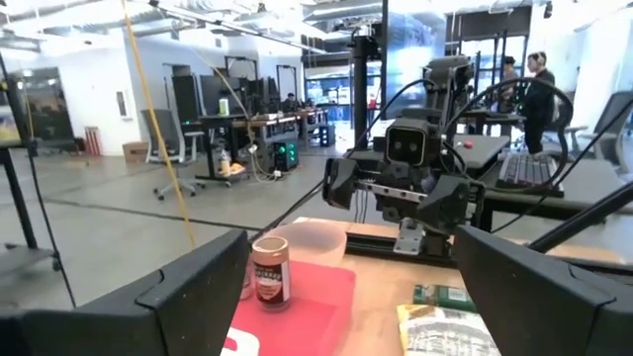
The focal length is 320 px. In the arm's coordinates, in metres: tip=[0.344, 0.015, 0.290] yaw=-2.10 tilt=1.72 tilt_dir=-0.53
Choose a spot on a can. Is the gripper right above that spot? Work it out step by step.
Can: pixel (271, 256)
Going straight down, the gripper lands: below the picture
Error right in the picture ≈ -0.089 m
Error up in the picture ≈ 0.366 m
Picture right, in the arm's axes = (cos(yaw), sin(yaw)) = (cos(-2.10), sin(-2.10)) = (-0.505, -0.863)
Picture up, in the arm's axes = (-sin(yaw), cos(yaw)) = (0.863, -0.505)
Move = error right × picture right + error up × picture up = -0.089 × (-0.505, -0.863) + 0.366 × (0.863, -0.505) = (0.361, -0.108) m
Goal = tip + move = (0.344, 0.015) + (0.361, -0.108) = (0.705, -0.093) m
Length of the move = √(0.361² + (-0.108)²) = 0.377 m
Lined up (within 0.02 m)? 0.377 ≥ 0.02, so no
